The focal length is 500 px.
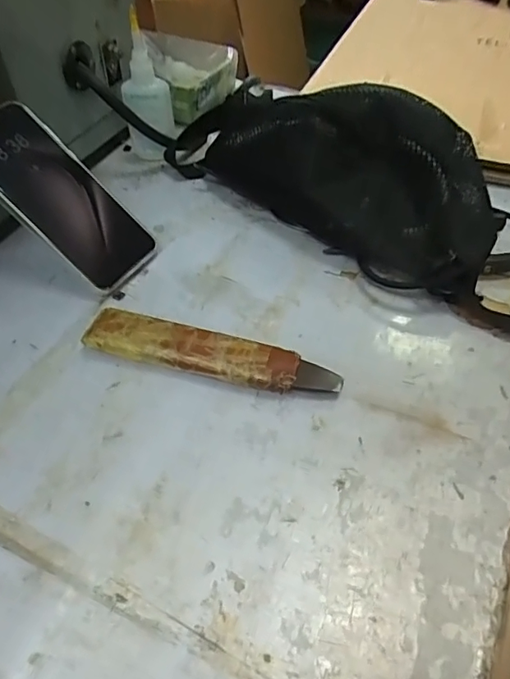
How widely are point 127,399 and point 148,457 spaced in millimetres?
50

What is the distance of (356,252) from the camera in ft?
1.38

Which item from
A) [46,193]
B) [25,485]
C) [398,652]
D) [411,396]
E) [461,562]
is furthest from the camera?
[46,193]

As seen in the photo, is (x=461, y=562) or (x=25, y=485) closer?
(x=461, y=562)

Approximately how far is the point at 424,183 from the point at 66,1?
34.6 cm

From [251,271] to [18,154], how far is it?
210 millimetres

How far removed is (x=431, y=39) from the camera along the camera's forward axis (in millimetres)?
725

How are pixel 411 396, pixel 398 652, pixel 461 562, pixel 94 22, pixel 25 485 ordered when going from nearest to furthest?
pixel 398 652
pixel 461 562
pixel 25 485
pixel 411 396
pixel 94 22

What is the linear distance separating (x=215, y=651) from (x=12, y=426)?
0.20 m

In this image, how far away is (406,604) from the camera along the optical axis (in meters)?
0.26

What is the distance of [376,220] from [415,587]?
278 mm

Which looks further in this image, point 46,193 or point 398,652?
point 46,193

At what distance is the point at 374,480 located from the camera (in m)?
0.31

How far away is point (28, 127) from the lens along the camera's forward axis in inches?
16.68

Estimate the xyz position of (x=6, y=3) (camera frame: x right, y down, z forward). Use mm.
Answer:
(-194, -262, 405)

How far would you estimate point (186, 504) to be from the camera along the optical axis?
29.8cm

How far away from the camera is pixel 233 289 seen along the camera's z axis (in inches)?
16.51

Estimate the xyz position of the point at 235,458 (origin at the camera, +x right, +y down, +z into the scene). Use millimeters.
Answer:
(-13, 77, 320)

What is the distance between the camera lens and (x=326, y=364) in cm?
36.3

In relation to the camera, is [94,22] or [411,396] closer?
[411,396]

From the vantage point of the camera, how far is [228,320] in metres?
0.40

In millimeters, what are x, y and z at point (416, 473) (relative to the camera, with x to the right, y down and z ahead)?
(101, 84, 310)

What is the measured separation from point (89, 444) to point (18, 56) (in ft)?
1.09
